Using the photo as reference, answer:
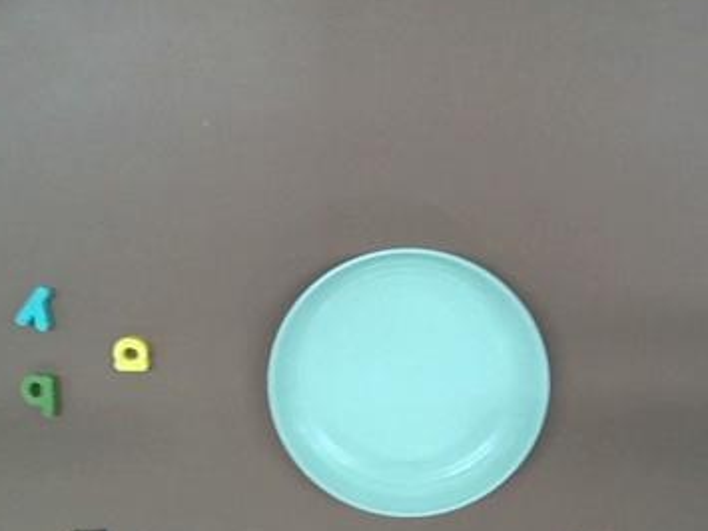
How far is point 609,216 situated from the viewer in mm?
539

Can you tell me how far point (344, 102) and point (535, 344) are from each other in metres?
0.22

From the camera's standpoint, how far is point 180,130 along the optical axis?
0.56 metres

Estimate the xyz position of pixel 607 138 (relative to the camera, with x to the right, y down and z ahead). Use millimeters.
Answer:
(177, -89, 531)

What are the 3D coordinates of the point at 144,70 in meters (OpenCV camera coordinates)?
(-0.147, -0.137, 0.551)

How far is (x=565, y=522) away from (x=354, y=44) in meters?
0.39

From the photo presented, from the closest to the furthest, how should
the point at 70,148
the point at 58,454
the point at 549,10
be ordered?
the point at 549,10 < the point at 70,148 < the point at 58,454

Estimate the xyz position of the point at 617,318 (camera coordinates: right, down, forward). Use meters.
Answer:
(0.191, 0.038, 0.550)

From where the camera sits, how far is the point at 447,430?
1.870ft

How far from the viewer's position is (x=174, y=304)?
0.58 m

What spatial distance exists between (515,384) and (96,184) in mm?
335

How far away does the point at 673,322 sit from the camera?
547 millimetres

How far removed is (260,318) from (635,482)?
0.31 metres

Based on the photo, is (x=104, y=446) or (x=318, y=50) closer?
(x=318, y=50)

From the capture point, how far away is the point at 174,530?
0.61m

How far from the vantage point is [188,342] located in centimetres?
58.1

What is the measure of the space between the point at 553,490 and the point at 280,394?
21.8cm

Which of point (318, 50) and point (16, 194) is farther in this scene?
point (16, 194)

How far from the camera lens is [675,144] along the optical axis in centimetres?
52.7

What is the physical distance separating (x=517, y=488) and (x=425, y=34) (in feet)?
1.11

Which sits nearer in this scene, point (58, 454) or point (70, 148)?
point (70, 148)

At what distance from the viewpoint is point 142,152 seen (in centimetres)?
56.1

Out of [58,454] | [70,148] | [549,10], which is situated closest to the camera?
[549,10]
